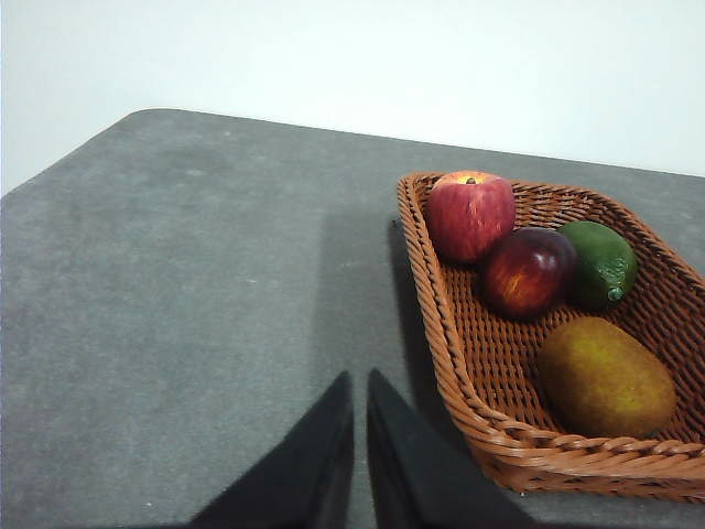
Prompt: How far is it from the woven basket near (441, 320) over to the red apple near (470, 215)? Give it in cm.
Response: approx. 13.6 cm

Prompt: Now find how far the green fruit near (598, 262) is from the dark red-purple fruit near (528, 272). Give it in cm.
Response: approx. 6.1 cm

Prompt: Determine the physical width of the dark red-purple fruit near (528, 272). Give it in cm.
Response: approx. 6.7 cm

